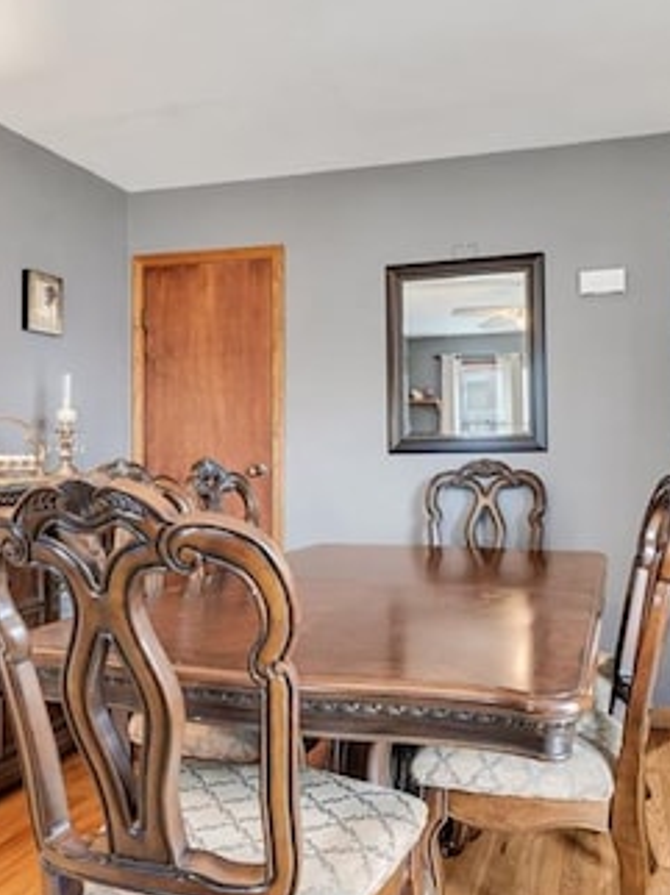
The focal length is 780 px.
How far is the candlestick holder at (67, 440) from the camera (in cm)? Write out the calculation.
Endpoints: (66, 405), (64, 474)
Physical span: about 26.0 cm
Span in pixels = sqrt((66 - 64)^2 + (474 - 405)^2) = 69 px
Depth = focal length * physical span / span in pixels = 780 * 26.0 / 69 = 293.9 cm
